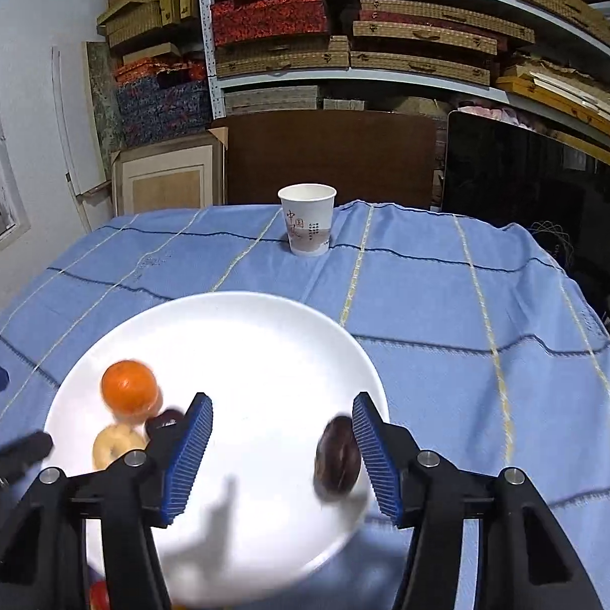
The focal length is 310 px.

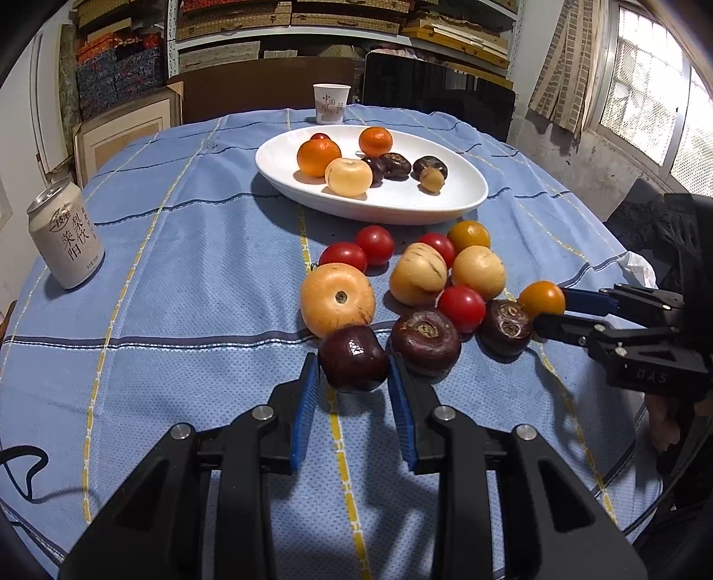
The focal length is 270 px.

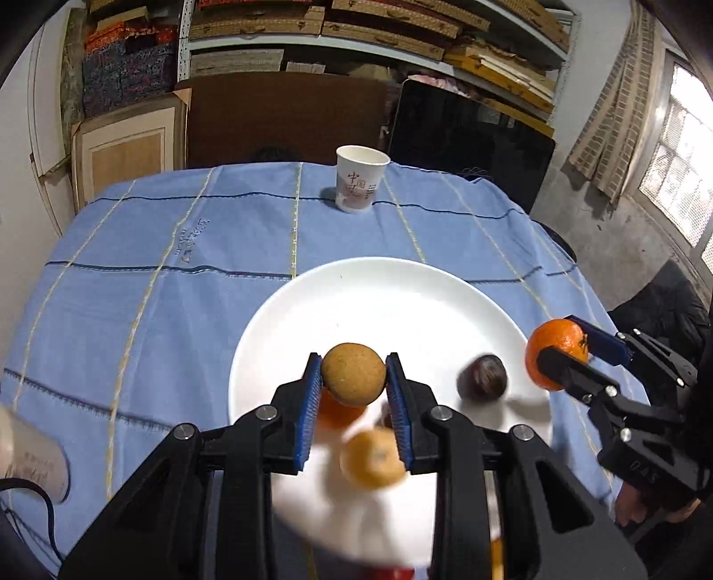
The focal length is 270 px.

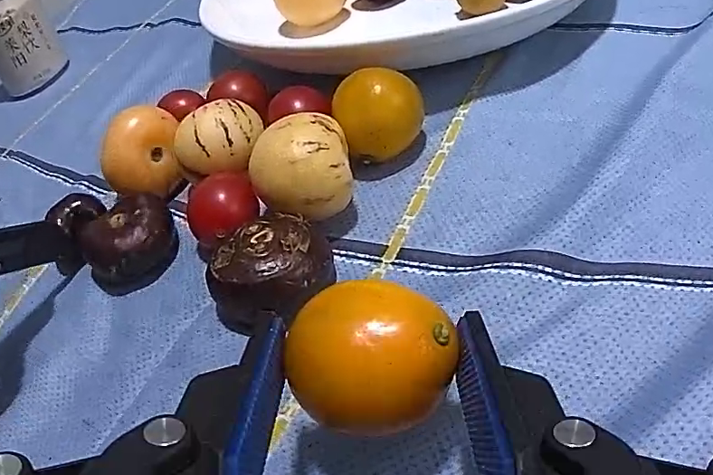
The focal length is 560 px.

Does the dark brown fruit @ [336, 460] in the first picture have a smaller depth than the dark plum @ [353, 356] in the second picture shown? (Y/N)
N
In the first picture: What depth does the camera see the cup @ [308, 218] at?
362 millimeters
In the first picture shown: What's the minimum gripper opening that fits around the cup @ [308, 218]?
62 millimeters
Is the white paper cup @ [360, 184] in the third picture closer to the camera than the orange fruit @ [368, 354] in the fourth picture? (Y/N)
N
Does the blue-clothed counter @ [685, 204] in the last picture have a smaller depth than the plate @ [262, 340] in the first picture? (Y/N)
Y
